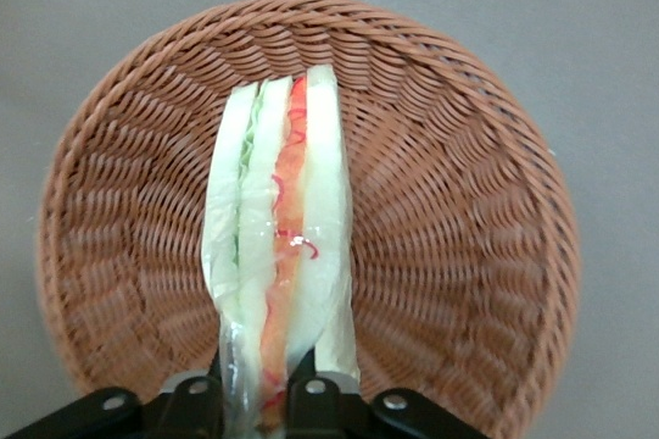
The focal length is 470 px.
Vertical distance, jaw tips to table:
0.144 m
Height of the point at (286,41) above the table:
0.043 m
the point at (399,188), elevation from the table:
0.018 m
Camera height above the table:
0.297 m
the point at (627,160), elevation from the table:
0.000 m
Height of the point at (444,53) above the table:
0.058 m
